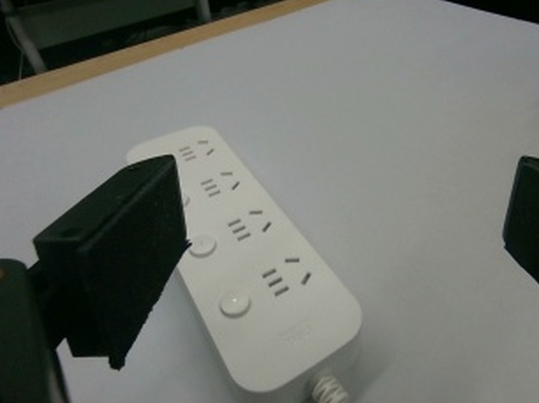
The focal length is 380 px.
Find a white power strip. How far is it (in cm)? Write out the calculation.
Location: (279, 310)
Opposite edges: (192, 297), (306, 241)
Span in the image = √((306 - 192)² + (297 - 241)²) = 127 px
True span ≈ 6.6 cm
Depth = focal length × true span / span in the image = 380 × 6.6 / 127 = 19.7 cm
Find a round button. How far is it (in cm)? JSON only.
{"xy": [235, 301], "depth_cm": 18.6}
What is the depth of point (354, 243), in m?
0.255
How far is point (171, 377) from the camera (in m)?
0.191
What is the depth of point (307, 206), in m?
0.281
